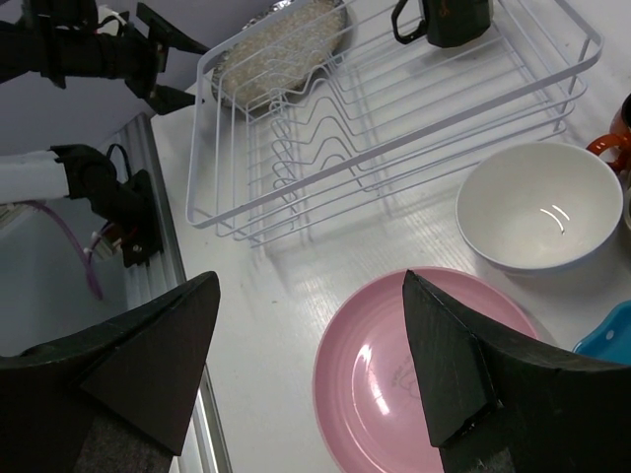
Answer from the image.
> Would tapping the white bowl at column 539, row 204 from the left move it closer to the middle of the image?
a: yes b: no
b
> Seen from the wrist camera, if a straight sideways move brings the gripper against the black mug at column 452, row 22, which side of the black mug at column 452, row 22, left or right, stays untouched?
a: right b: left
a
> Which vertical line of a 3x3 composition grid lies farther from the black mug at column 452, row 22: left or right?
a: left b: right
a
